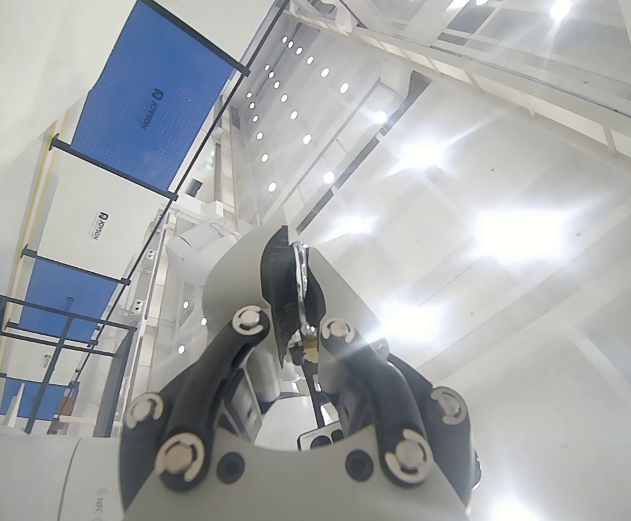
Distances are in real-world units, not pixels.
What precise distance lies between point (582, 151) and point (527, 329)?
2.652 meters

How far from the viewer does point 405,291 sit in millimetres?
5563

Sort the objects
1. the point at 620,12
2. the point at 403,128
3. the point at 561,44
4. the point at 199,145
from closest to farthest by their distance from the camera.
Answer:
the point at 199,145, the point at 620,12, the point at 561,44, the point at 403,128

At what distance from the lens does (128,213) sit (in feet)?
10.744

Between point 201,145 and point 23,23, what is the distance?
304.0 cm

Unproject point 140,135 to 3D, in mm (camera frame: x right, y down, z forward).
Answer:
(-1653, -1180, 2760)

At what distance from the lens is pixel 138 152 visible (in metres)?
2.861

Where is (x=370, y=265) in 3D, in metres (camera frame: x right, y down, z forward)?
(1.122, 0.102, 6.219)

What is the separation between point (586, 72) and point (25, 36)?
19.865ft

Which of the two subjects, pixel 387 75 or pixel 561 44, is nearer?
pixel 561 44

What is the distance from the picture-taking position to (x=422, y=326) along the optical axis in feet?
16.950

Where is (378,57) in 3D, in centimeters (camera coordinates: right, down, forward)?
(165.8, -533.4, 784.7)

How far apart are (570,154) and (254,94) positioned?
10.047 metres

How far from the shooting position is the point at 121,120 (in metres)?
2.652

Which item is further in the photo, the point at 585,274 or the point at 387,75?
the point at 387,75

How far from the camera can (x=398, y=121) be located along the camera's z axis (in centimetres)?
693.9

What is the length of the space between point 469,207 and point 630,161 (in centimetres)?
211.2

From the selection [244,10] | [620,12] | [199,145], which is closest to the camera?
[244,10]

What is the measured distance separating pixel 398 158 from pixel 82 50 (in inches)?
271.15

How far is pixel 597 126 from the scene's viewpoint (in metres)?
3.756

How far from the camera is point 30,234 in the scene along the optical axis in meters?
3.275

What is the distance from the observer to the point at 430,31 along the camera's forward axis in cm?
627.7
